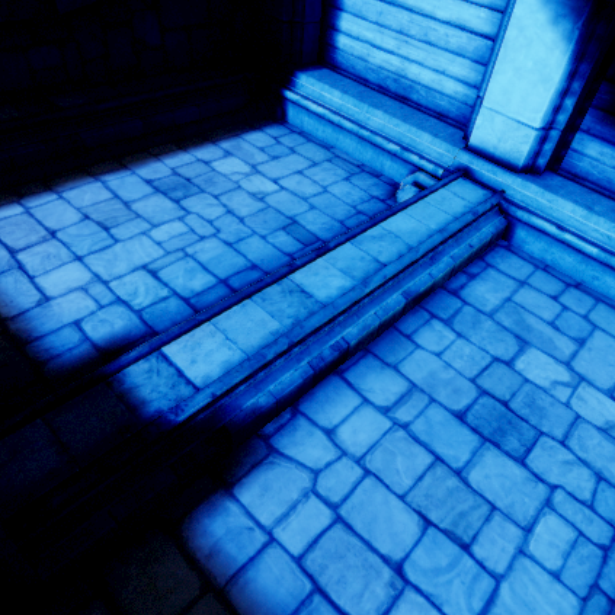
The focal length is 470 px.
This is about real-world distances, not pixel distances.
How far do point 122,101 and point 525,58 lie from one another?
12.9 feet

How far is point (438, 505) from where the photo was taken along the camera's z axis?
8.40 feet

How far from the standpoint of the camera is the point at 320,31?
582cm

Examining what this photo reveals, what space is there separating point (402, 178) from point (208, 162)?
2076mm

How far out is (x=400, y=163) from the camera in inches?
196

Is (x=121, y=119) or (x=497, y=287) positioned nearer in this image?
(x=497, y=287)

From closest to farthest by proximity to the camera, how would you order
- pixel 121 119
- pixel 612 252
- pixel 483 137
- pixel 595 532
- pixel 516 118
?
pixel 595 532
pixel 612 252
pixel 516 118
pixel 483 137
pixel 121 119

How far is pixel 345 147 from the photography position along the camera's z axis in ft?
17.9

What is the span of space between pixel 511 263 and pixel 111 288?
3.43 m

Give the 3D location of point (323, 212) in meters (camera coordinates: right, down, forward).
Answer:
(0.17, -0.92, 4.56)

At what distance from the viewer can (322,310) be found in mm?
3023

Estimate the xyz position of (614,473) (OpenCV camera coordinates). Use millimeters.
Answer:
(1935, 1043, 2773)

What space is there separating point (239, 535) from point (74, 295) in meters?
2.14

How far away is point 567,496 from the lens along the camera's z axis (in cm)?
265

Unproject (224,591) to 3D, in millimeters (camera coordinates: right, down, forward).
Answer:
(-389, 1348, 2228)

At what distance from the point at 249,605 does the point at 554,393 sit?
94.4 inches

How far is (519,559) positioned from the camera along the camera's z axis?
7.81 feet

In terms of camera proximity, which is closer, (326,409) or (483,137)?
(326,409)

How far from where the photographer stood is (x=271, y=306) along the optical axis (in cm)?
306

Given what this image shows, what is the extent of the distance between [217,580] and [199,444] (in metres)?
0.66

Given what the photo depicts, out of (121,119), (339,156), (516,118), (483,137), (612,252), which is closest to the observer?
(612,252)

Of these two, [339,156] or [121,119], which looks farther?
[339,156]

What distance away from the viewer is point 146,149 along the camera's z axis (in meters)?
5.10
